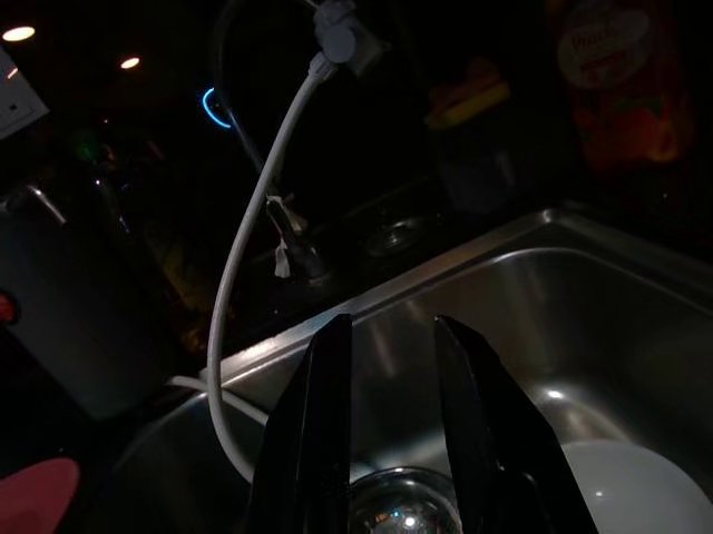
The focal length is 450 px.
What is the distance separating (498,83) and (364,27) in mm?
164

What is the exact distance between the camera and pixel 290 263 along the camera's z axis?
0.501m

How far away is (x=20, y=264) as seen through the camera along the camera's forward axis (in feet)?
1.278

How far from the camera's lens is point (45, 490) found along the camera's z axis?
352 millimetres

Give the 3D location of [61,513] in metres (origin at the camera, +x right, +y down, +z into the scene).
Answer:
(-0.206, 0.178, 0.313)

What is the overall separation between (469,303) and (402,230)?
0.124 meters

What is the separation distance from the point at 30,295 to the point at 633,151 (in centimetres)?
55.2

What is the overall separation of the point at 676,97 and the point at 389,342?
32.7cm

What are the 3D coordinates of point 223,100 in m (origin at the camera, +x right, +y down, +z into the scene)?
(-0.128, -0.158, 0.435)

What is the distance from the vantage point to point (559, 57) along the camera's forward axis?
1.294 ft

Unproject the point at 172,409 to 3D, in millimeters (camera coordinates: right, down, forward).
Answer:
(-191, 156, 465)

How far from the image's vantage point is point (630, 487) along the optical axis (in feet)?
1.085

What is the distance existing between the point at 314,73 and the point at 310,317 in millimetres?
241

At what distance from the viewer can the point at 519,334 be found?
435mm

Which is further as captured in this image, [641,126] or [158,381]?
[158,381]

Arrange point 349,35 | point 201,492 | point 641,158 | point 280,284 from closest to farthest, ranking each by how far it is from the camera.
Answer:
1. point 349,35
2. point 641,158
3. point 201,492
4. point 280,284

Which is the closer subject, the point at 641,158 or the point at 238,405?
the point at 641,158

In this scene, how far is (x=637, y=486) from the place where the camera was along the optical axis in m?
0.328

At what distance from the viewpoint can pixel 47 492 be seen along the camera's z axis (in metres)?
0.347

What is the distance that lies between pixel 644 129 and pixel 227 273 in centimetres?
37.4

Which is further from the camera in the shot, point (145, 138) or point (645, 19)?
point (145, 138)

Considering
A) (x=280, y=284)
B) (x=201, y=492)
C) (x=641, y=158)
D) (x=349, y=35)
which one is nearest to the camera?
(x=349, y=35)

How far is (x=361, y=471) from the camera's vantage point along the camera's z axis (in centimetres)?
44.9
